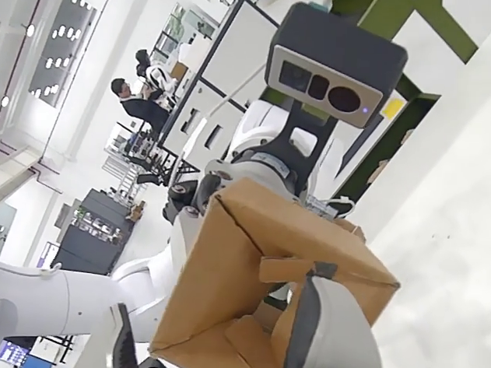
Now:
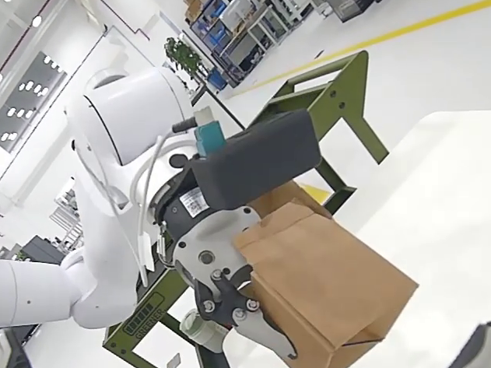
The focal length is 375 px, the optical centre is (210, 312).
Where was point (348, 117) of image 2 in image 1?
[423, 9]
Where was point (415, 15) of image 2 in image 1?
out of view
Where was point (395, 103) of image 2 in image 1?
out of view
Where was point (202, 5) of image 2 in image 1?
out of view
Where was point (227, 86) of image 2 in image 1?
out of view
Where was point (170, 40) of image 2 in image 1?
out of view
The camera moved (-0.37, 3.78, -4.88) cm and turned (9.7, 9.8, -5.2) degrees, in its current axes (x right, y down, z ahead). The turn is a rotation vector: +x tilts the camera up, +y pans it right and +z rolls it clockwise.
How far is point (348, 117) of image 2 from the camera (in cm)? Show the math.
Same point in image 1: (423, 9)
Lens distortion: too large to triangulate
Depth ≈ 66.6 cm
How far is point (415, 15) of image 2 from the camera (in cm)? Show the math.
Same point in image 1: out of view, so can't triangulate
Depth ≈ 271.4 cm
